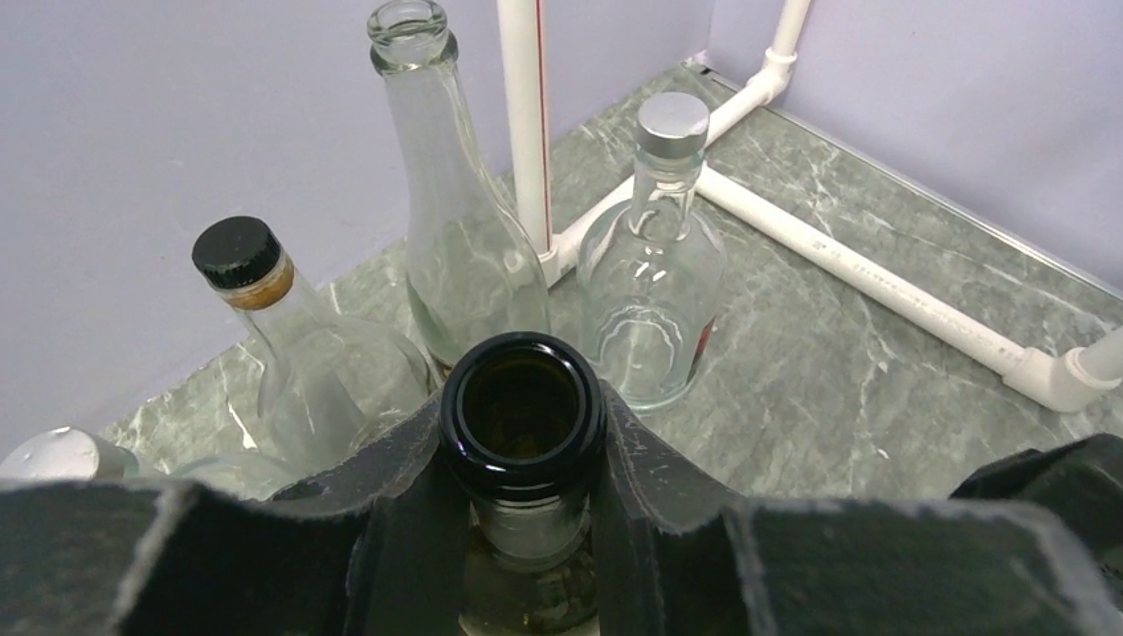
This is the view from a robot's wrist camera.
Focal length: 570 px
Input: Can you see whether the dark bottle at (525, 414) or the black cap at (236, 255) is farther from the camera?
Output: black cap
